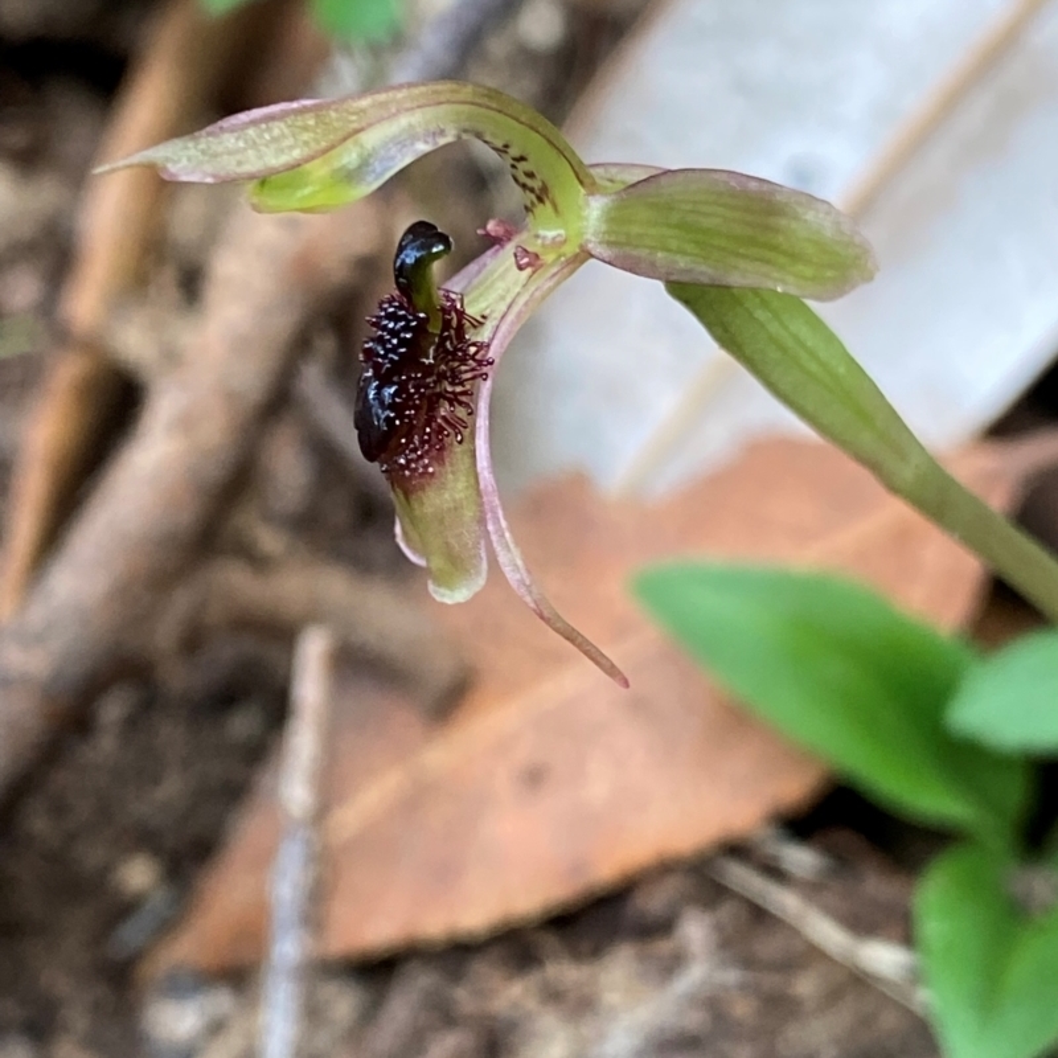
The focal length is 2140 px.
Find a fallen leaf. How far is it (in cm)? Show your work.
Position in the image: (574, 732)
Endpoints: (151, 963), (1017, 447)
Size in pixels = √((1017 - 151)² + (963 - 447)²) = 1008 px
Physical size ≈ 6.4 cm
Distance from the camera = focal length × physical size / size in pixels = 2140 × 6.4 / 1008 = 13.6 cm
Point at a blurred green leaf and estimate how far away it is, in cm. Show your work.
Position in the image: (844, 685)
Endpoints: (659, 566), (1021, 810)
Size in pixels = √((1021 - 659)² + (810 - 566)²) = 437 px
Physical size ≈ 2.6 cm
Distance from the camera = focal length × physical size / size in pixels = 2140 × 2.6 / 437 = 12.7 cm
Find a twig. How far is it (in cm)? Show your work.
Position in the image: (320, 603)
Endpoints: (183, 587), (455, 646)
Size in pixels = √((455 - 183)² + (646 - 587)²) = 278 px
Physical size ≈ 1.8 cm
Distance from the camera = focal length × physical size / size in pixels = 2140 × 1.8 / 278 = 13.9 cm
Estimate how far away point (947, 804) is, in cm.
12.7
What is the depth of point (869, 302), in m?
0.147
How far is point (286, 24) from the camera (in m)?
0.168
